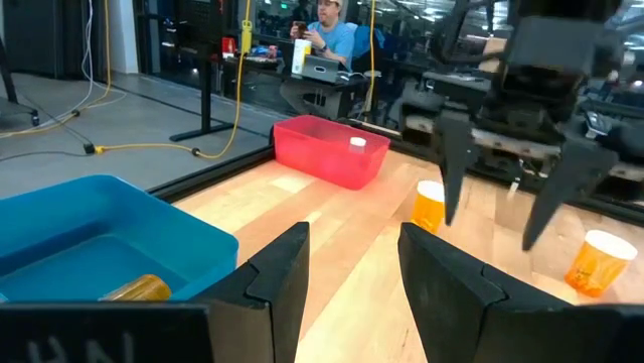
The remaining forward travel before the fingers are even with the white cap near (605, 241) is 236 mm.
The remaining forward travel before the fingers are even with the bottle near (146, 288) is 94 mm.
Seen from the wrist camera, the bottle near (146, 288) is offset from the fingertips by 138 mm to the left.
Aligning the TCP with the white cap near (605, 241) requires a shift to the right.
